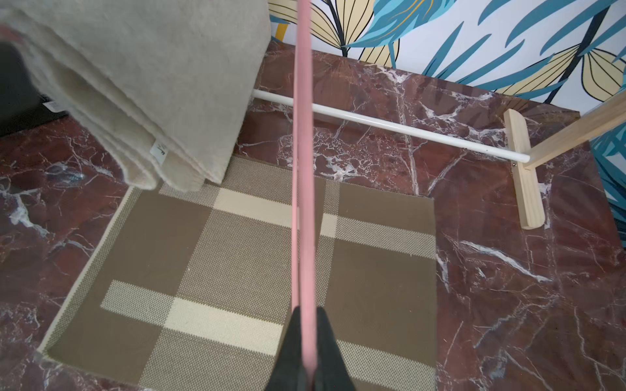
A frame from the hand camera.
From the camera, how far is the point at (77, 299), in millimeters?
271 millimeters
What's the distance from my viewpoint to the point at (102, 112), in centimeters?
17.6 centimeters
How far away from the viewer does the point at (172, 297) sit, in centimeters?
27.8 centimeters
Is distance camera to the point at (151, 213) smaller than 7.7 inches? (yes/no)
no
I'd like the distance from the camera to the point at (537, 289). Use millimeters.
311 millimeters
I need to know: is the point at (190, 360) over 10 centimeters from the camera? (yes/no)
yes
